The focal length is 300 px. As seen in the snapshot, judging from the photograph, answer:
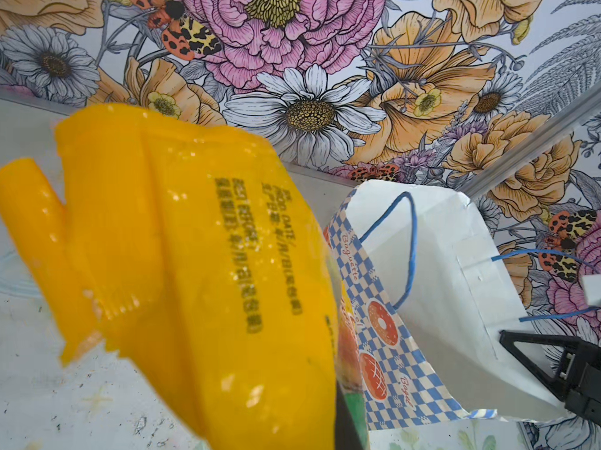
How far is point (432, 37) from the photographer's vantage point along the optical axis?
53.3 cm

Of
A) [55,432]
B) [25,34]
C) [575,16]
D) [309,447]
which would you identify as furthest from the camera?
[575,16]

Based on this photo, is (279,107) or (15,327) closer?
(15,327)

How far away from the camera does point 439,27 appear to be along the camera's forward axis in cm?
52.1

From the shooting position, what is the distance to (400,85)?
60.3 centimetres

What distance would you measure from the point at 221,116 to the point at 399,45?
0.36 meters

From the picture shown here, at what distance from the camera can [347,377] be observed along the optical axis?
97mm

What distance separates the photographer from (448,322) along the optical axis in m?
0.44

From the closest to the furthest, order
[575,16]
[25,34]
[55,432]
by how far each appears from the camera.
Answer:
[55,432] < [25,34] < [575,16]

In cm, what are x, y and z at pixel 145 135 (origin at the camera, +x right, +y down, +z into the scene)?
(-3.9, -2.1, 7.7)

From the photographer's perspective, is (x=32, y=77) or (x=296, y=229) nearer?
(x=296, y=229)

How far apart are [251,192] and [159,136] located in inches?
1.05

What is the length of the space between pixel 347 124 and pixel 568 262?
58.6cm

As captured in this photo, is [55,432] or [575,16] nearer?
[55,432]

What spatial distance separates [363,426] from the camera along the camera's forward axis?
0.12 meters

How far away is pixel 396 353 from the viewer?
1.019ft

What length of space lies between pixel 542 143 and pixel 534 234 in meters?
0.22

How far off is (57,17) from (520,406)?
787 mm

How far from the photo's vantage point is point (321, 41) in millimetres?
521

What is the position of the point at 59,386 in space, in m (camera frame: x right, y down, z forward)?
(-0.289, 0.182, 0.367)

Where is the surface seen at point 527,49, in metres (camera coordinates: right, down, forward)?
(0.437, -0.316, 0.567)

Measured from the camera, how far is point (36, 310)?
0.39 metres

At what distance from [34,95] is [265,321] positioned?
2.357 ft
